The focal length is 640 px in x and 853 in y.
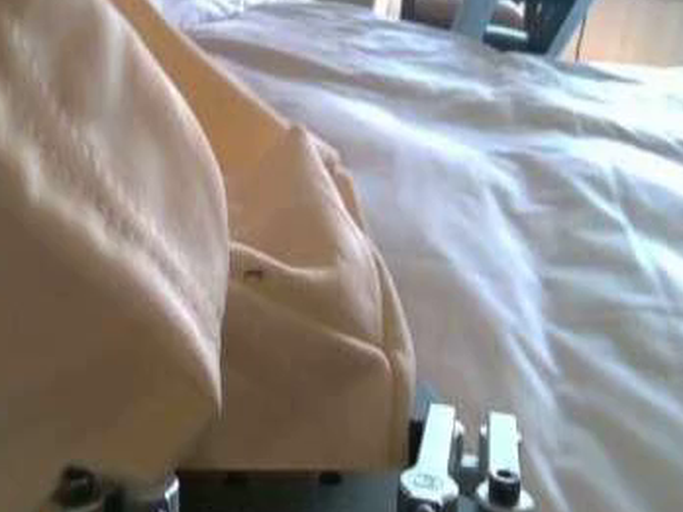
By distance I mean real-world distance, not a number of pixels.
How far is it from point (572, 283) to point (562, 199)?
0.14 meters

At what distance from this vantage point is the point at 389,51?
1128 millimetres

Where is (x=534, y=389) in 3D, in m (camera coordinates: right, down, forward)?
(0.117, 0.061, 0.426)

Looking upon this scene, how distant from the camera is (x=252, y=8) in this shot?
47.31 inches

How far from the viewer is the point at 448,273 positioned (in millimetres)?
510

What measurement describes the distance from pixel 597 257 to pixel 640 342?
0.10 metres

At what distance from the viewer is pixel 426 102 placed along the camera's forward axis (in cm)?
91.8

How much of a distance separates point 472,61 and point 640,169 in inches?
18.54

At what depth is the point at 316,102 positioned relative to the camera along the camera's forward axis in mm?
778

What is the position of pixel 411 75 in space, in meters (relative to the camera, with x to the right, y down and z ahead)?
(0.102, -0.207, 0.986)

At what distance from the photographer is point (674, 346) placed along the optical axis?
476 mm

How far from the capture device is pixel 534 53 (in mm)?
1650

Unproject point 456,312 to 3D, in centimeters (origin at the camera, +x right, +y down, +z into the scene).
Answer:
(7.8, 2.9, 47.4)

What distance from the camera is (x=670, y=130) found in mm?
951

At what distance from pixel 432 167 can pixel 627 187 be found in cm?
19.7

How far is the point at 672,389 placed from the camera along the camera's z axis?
1.447 feet

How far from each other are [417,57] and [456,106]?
24.1 cm

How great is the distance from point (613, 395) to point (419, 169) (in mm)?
278
